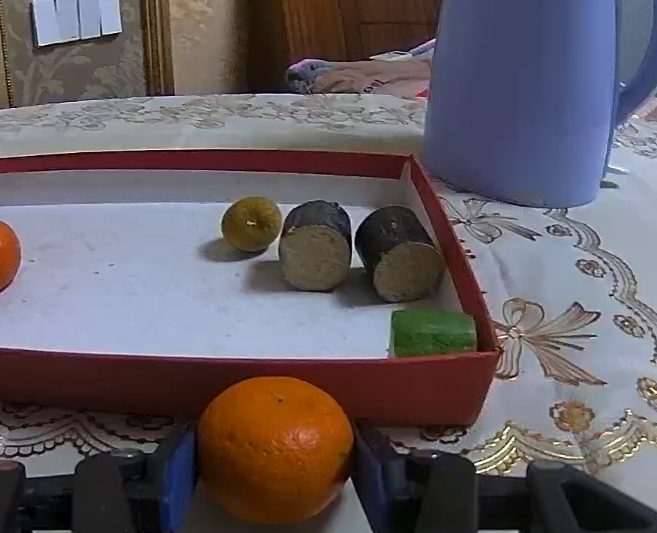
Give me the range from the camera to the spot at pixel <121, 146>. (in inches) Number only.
18
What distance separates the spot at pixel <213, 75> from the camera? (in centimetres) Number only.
119
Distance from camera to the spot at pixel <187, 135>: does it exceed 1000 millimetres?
no
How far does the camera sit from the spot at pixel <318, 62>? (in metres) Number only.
1.18
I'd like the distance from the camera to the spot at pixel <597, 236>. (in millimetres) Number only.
337
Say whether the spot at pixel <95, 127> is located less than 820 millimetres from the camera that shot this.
yes
